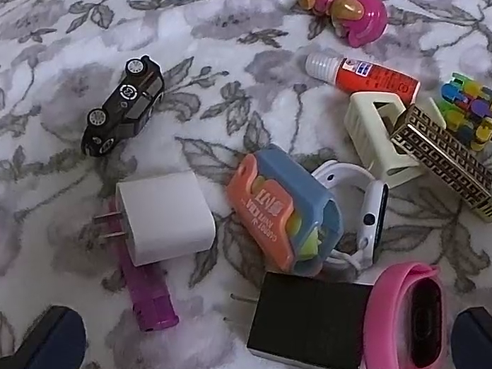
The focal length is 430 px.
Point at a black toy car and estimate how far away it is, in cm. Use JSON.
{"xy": [127, 110], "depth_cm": 25.0}
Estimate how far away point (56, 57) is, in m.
0.305
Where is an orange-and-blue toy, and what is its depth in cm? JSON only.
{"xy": [473, 110], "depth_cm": 23.1}
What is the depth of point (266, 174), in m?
0.215
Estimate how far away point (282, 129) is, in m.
0.267
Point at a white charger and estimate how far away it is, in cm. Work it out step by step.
Position in the image: (167, 218)
Edges: (120, 225), (209, 206)
Size in pixels = √((209 - 120)² + (225 - 206)²) = 91 px
Real size ≈ 4.5 cm
Distance from the camera = focal length · real size / size in pixels = 430 · 4.5 / 91 = 21.3 cm
